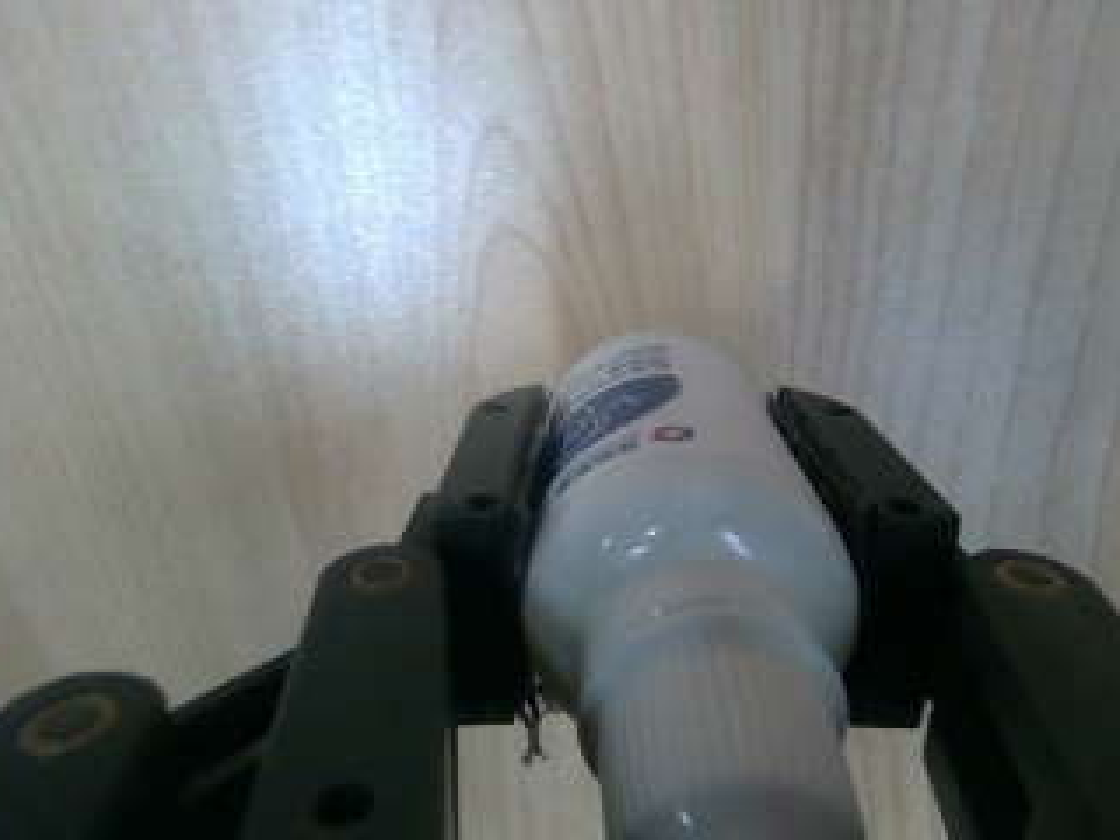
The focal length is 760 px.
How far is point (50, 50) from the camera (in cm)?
11.1
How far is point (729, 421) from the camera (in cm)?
8.2
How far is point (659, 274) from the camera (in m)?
0.122
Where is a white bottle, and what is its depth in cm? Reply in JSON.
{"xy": [691, 596], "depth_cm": 6.4}
